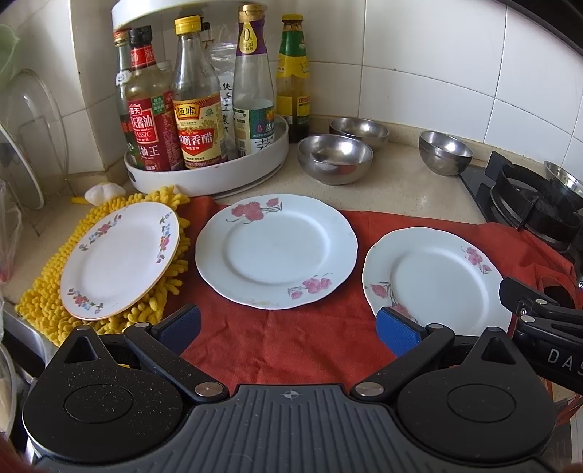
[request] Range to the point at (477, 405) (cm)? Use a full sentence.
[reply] Along the camera's viewing axis, the point at (477, 405) is 4.6 cm out.
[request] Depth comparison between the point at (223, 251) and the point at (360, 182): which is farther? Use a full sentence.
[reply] Between the point at (223, 251) and the point at (360, 182), the one lying at greater depth is the point at (360, 182).
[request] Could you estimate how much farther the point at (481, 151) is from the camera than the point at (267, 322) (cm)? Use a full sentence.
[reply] From the camera, the point at (481, 151) is more distant than the point at (267, 322) by 27.6 cm.
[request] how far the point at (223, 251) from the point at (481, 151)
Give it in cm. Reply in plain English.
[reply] Straight-line distance, the point at (223, 251) to the point at (481, 151): 62.5 cm.
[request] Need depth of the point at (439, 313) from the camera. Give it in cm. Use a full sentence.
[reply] The range from the camera to the point at (439, 313) is 23.6 cm.
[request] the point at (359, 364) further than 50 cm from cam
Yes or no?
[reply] No
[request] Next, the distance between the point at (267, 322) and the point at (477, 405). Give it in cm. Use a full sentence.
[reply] The actual distance between the point at (267, 322) and the point at (477, 405) is close to 20.7 cm.
